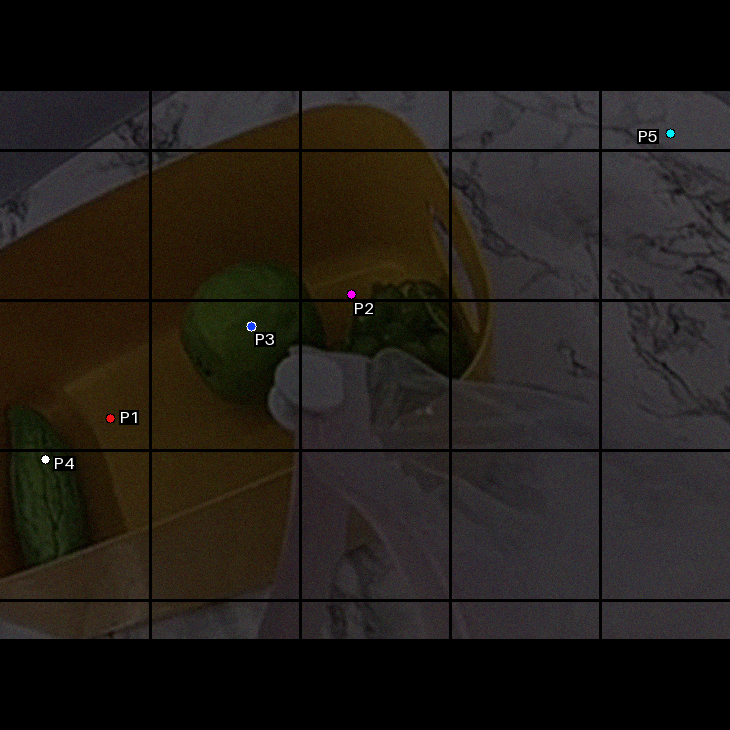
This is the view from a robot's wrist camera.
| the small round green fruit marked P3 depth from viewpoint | 425 mm |
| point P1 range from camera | 504 mm |
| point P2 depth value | 503 mm |
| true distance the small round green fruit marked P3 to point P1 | 138 mm |
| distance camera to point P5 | 522 mm |
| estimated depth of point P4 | 456 mm |
